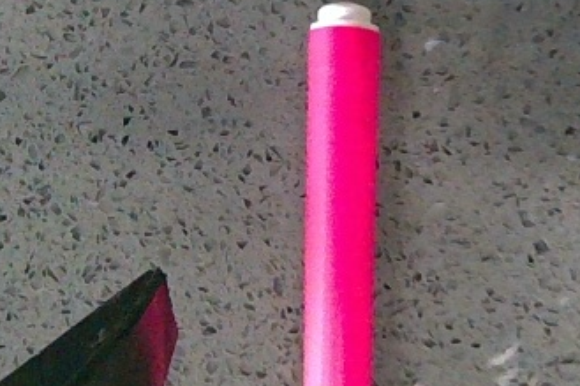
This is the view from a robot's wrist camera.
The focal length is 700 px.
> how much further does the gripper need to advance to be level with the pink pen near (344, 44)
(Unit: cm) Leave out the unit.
6.3
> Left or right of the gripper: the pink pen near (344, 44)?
left
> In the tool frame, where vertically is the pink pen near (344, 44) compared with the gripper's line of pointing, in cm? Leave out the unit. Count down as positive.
-1.2
